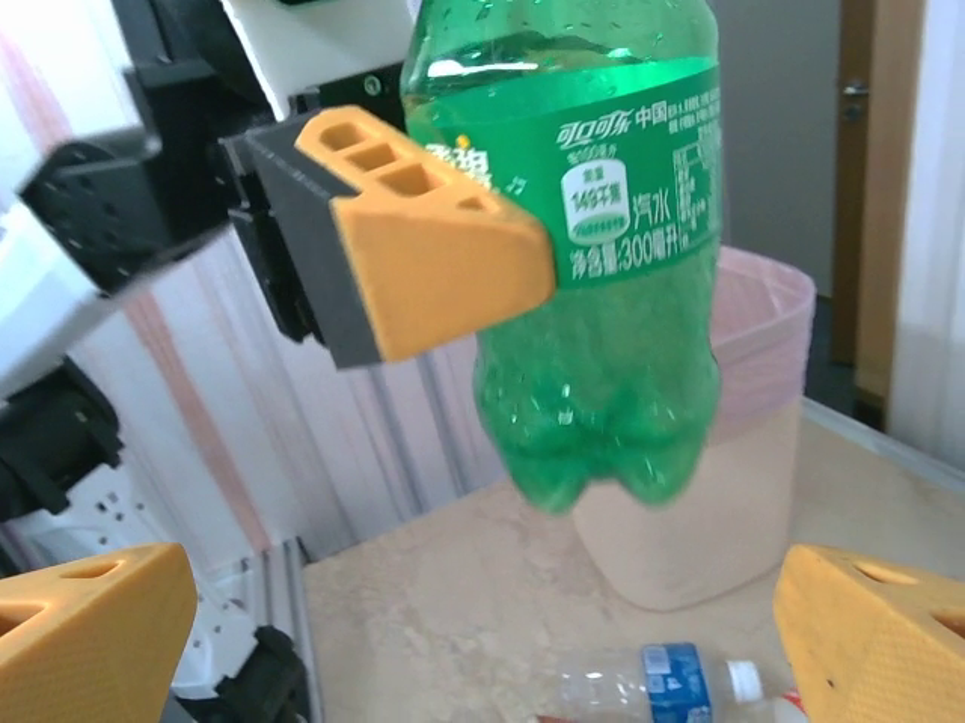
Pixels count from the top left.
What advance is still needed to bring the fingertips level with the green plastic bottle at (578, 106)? 3.6 cm
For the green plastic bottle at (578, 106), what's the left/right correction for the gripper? 1.5 cm right
